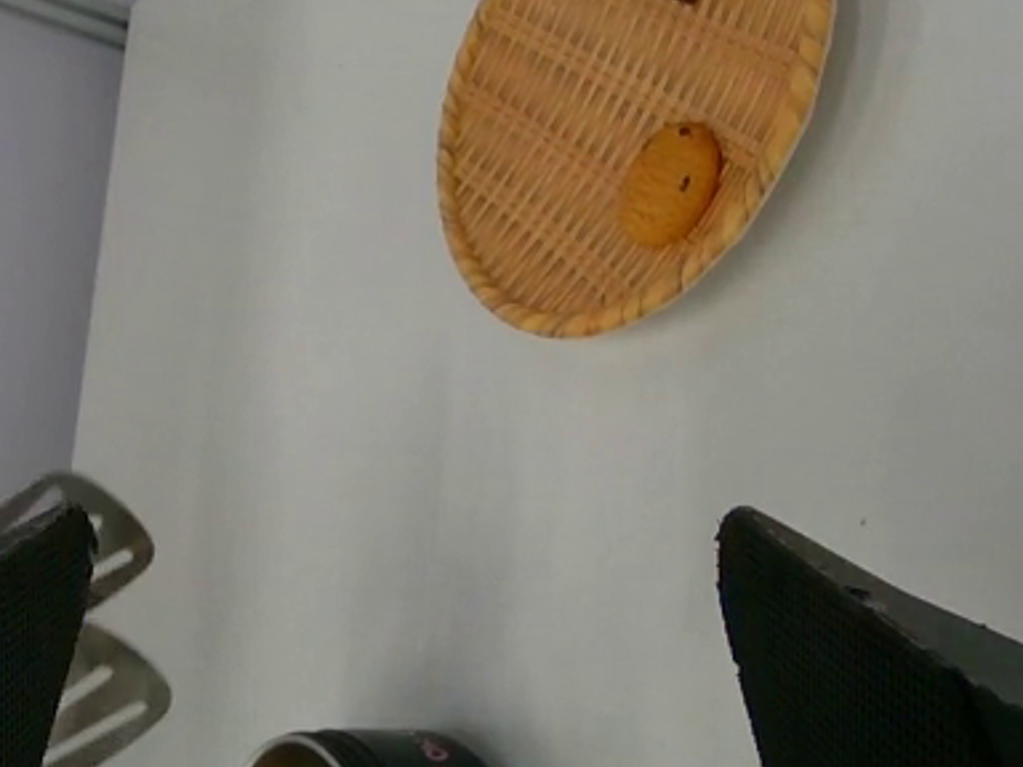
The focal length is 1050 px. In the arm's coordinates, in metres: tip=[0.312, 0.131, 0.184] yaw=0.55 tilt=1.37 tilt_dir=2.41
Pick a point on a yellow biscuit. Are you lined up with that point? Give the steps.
Yellow biscuit: pixel (670, 185)
Going straight down, the gripper lands at: (994, 614)
Error right in the picture ≈ -0.062 m
Error up in the picture ≈ 0.136 m
Picture right, in the arm's axes = (cos(yaw), sin(yaw)) = (cos(0.55), sin(0.55)) = (0.853, 0.523)
Picture up, in the arm's axes = (-sin(yaw), cos(yaw)) = (-0.523, 0.853)
Move = error right * picture right + error up * picture up = -0.062 * (0.853, 0.523) + 0.136 * (-0.523, 0.853) = (-0.124, 0.084) m
Goal = tip + move = (0.312, 0.131) + (-0.124, 0.084) = (0.188, 0.215) m
Distance to move = sqrt((-0.124)^2 + 0.084^2) = 0.150 m
Lined up (within 0.02 m)? 0.150 >= 0.02, so no
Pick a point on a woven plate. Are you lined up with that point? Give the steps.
Woven plate: pixel (579, 59)
Going straight down, the gripper lands at: (994, 614)
Error right in the picture ≈ -0.104 m
Error up in the picture ≈ 0.211 m
Picture right, in the arm's axes = (cos(yaw), sin(yaw)) = (cos(0.55), sin(0.55)) = (0.853, 0.523)
Picture up, in the arm's axes = (-sin(yaw), cos(yaw)) = (-0.523, 0.853)
Move = error right * picture right + error up * picture up = -0.104 * (0.853, 0.523) + 0.211 * (-0.523, 0.853) = (-0.199, 0.126) m
Goal = tip + move = (0.312, 0.131) + (-0.199, 0.126) = (0.113, 0.257) m
Distance to move = sqrt((-0.199)^2 + 0.126^2) = 0.236 m
Lined up (within 0.02 m)? 0.236 >= 0.02, so no
